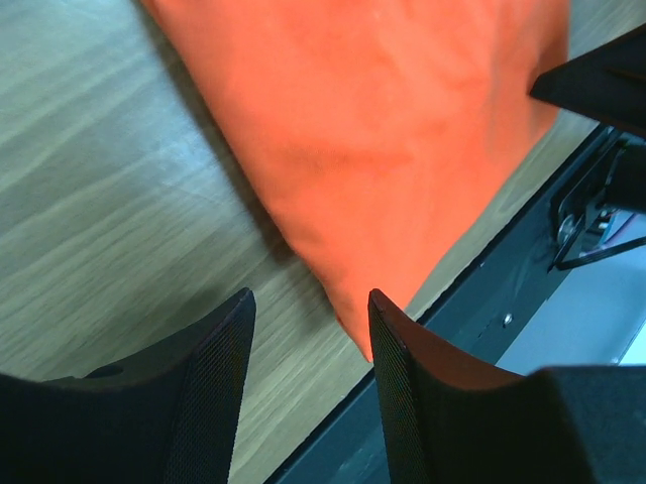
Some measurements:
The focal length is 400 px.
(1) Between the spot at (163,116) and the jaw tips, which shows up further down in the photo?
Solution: the jaw tips
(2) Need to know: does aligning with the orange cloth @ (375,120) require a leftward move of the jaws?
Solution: no
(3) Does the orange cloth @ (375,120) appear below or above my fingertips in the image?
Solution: above
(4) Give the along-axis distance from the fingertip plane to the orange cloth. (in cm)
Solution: 5.7 centimetres
